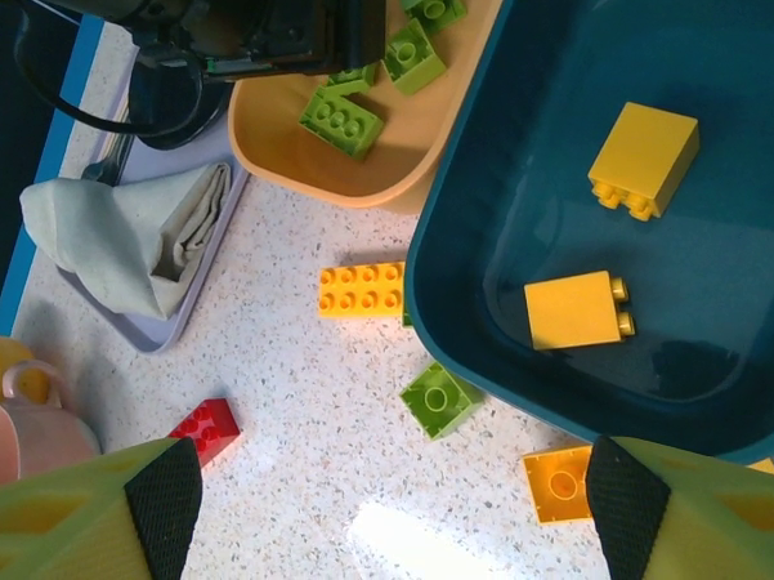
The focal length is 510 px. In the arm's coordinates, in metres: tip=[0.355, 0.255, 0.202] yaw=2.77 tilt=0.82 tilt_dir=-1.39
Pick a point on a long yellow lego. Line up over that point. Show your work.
Long yellow lego: pixel (651, 147)
Spot straight below the gripper: (547, 422)
Gap right in the picture ≈ 0.048 m
Gap up in the picture ≈ 0.116 m
Picture right, in the arm's axes = (cos(yaw), sin(yaw)) = (cos(2.77), sin(2.77)) = (-0.932, 0.363)
Picture up, in the arm's axes = (-sin(yaw), cos(yaw)) = (-0.363, -0.932)
Move = gap right × picture right + gap up × picture up = 0.048 × (-0.932, 0.363) + 0.116 × (-0.363, -0.932) = (-0.087, -0.091) m
Target = tip + move = (0.355, 0.255) + (-0.087, -0.091) = (0.268, 0.164) m
Distance to move = √((-0.087)² + (-0.091)²) = 0.126 m
Lined up to begin with (within 0.02 m)? 0.126 ≥ 0.02, so no
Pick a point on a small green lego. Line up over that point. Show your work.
Small green lego: pixel (439, 398)
Spot straight below the gripper: (547, 422)
Gap right in the picture ≈ -0.068 m
Gap up in the picture ≈ 0.008 m
Picture right, in the arm's axes = (cos(yaw), sin(yaw)) = (cos(2.77), sin(2.77)) = (-0.932, 0.363)
Picture up, in the arm's axes = (-sin(yaw), cos(yaw)) = (-0.363, -0.932)
Move = gap right × picture right + gap up × picture up = -0.068 × (-0.932, 0.363) + 0.008 × (-0.363, -0.932) = (0.060, -0.032) m
Target = tip + move = (0.355, 0.255) + (0.060, -0.032) = (0.415, 0.223) m
Distance to move = √(0.060² + (-0.032)²) = 0.068 m
Lined up to begin with (within 0.02 m)? 0.068 ≥ 0.02, so no
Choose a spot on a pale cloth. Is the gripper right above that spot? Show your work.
Pale cloth: pixel (133, 239)
Spot straight below the gripper: (547, 422)
Gap right in the picture ≈ -0.351 m
Gap up in the picture ≈ 0.141 m
Picture right, in the arm's axes = (cos(yaw), sin(yaw)) = (cos(2.77), sin(2.77)) = (-0.932, 0.363)
Picture up, in the arm's axes = (-sin(yaw), cos(yaw)) = (-0.363, -0.932)
Move = gap right × picture right + gap up × picture up = -0.351 × (-0.932, 0.363) + 0.141 × (-0.363, -0.932) = (0.276, -0.259) m
Target = tip + move = (0.355, 0.255) + (0.276, -0.259) = (0.631, -0.004) m
Distance to move = √(0.276² + (-0.259)²) = 0.378 m
Lined up (within 0.02 m)? 0.378 ≥ 0.02, so no
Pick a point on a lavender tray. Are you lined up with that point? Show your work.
Lavender tray: pixel (150, 335)
Spot straight below the gripper: (547, 422)
Gap right in the picture ≈ -0.343 m
Gap up in the picture ≈ 0.059 m
Picture right, in the arm's axes = (cos(yaw), sin(yaw)) = (cos(2.77), sin(2.77)) = (-0.932, 0.363)
Picture up, in the arm's axes = (-sin(yaw), cos(yaw)) = (-0.363, -0.932)
Move = gap right × picture right + gap up × picture up = -0.343 × (-0.932, 0.363) + 0.059 × (-0.363, -0.932) = (0.298, -0.179) m
Target = tip + move = (0.355, 0.255) + (0.298, -0.179) = (0.653, 0.076) m
Distance to move = √(0.298² + (-0.179)²) = 0.348 m
Lined up (within 0.02 m)? 0.348 ≥ 0.02, so no
